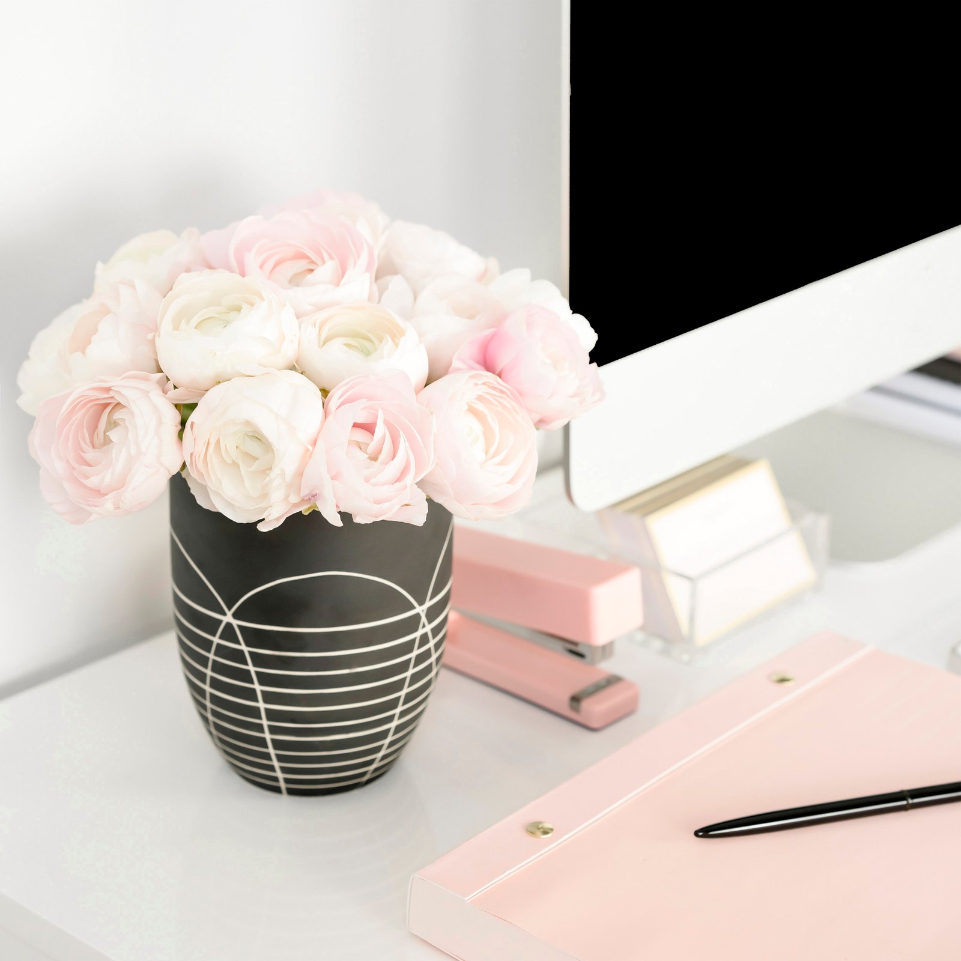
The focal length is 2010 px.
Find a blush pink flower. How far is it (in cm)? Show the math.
Position in the image: (299, 257)
Opposite edges: (201, 239), (374, 272)
Apparent size = sqrt((374 - 201)**2 + (272 - 239)**2) = 176 px
Physical size ~ 7.1 cm
Distance from the camera = focal length * physical size / apparent size = 2010 * 7.1 / 176 = 81.1 cm
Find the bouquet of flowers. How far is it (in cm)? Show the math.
Position in the image: (306, 374)
Opposite edges: (17, 384), (594, 364)
Apparent size = sqrt((594 - 17)**2 + (384 - 364)**2) = 577 px
Physical size ~ 22.3 cm
Distance from the camera = focal length * physical size / apparent size = 2010 * 22.3 / 577 = 77.7 cm
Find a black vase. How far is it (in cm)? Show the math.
Position in the image: (309, 639)
Opposite edges: (179, 475), (389, 766)
Apparent size = sqrt((389 - 179)**2 + (766 - 475)**2) = 359 px
Physical size ~ 14.9 cm
Distance from the camera = focal length * physical size / apparent size = 2010 * 14.9 / 359 = 83.4 cm
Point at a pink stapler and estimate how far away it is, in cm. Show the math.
Position in the image: (542, 623)
Opposite edges: (454, 555), (636, 696)
Apparent size = sqrt((636 - 454)**2 + (696 - 555)**2) = 230 px
Physical size ~ 11.0 cm
Distance from the camera = focal length * physical size / apparent size = 2010 * 11.0 / 230 = 96.1 cm
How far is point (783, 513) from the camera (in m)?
1.076
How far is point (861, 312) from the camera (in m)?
1.033
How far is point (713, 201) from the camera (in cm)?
90.6
